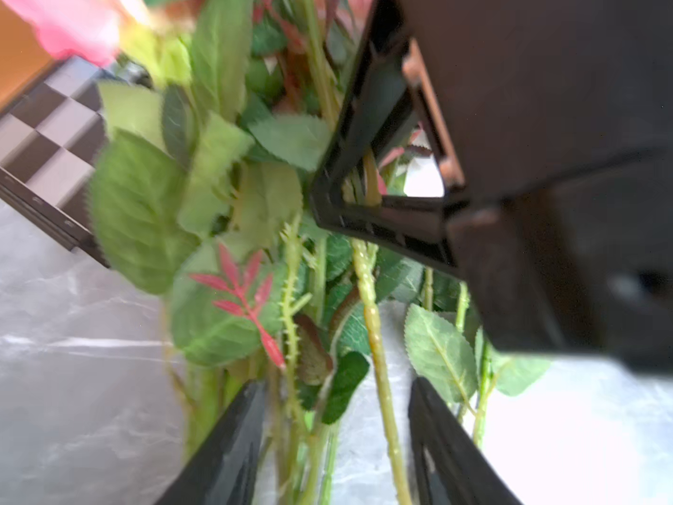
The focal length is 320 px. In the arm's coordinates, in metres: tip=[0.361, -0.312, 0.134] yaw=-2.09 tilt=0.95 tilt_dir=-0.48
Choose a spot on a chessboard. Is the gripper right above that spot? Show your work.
Chessboard: pixel (29, 154)
Going straight down, the gripper lands at: (345, 394)
Error right in the picture ≈ -0.245 m
Error up in the picture ≈ 0.153 m
Picture right, in the arm's axes = (cos(yaw), sin(yaw)) = (cos(-2.09), sin(-2.09)) = (-0.496, -0.868)
Picture up, in the arm's axes = (-sin(yaw), cos(yaw)) = (0.868, -0.496)
Move = error right * picture right + error up * picture up = -0.245 * (-0.496, -0.868) + 0.153 * (0.868, -0.496) = (0.254, 0.137) m
Target = tip + move = (0.361, -0.312) + (0.254, 0.137) = (0.615, -0.175) m
Distance to move = sqrt(0.254^2 + 0.137^2) = 0.289 m
Lined up (within 0.02 m)? 0.289 >= 0.02, so no
